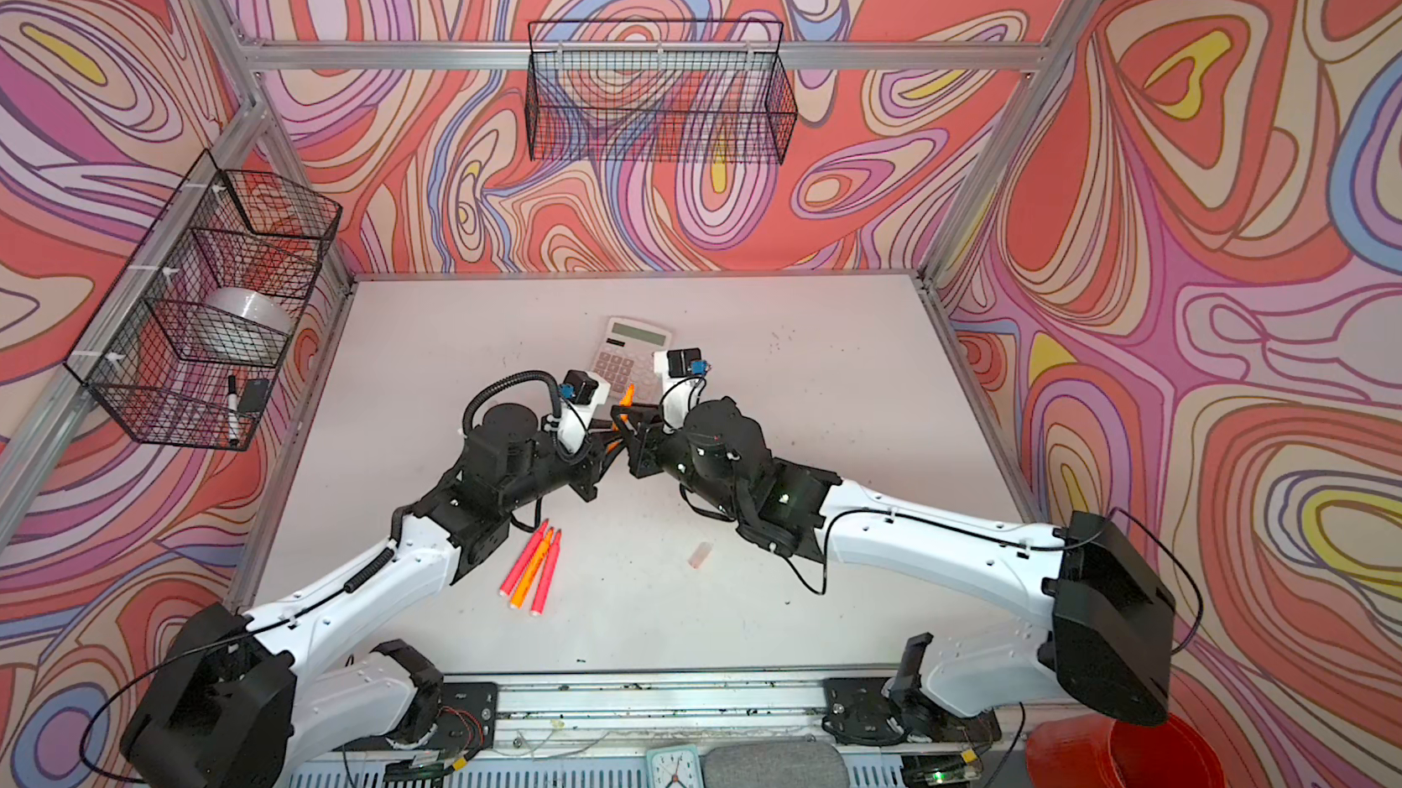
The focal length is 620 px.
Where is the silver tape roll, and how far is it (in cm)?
(237, 326), 70.9 cm
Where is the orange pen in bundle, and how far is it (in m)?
(540, 550), 0.869 m
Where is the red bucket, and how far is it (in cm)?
(1172, 760), 62.4 cm
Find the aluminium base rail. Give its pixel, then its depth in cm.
(586, 741), 73.5 cm
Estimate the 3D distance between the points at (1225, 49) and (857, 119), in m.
0.450
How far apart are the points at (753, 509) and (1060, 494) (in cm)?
64.5
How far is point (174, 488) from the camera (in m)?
0.787
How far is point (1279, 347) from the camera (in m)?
0.619
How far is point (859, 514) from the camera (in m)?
0.537
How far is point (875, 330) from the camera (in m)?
1.165
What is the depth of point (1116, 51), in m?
0.837
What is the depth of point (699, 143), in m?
1.071
